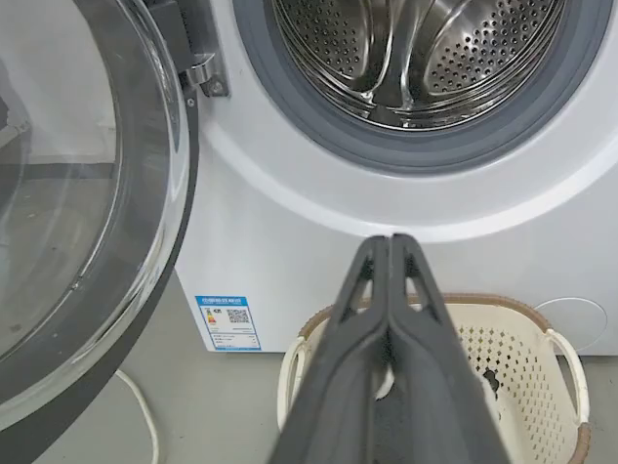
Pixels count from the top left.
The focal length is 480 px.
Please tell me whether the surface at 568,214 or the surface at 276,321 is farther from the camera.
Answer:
surface at 276,321
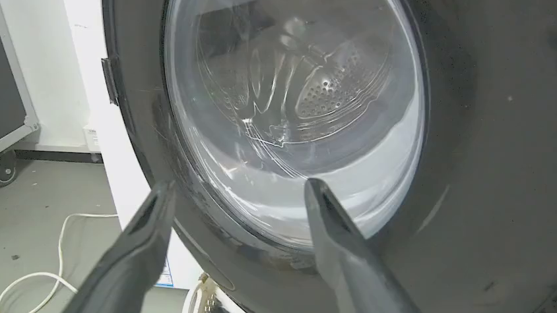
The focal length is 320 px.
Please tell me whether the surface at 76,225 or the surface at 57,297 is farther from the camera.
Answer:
surface at 76,225
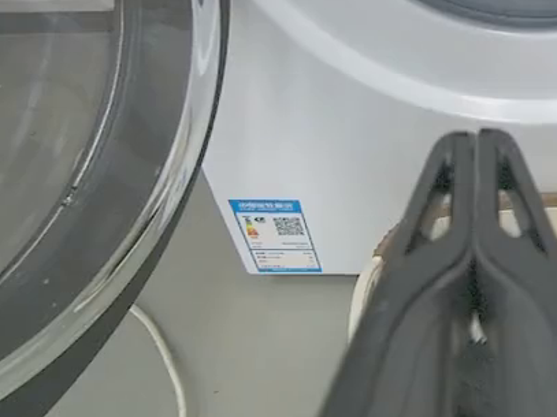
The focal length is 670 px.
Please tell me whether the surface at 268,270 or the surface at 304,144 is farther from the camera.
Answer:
surface at 268,270
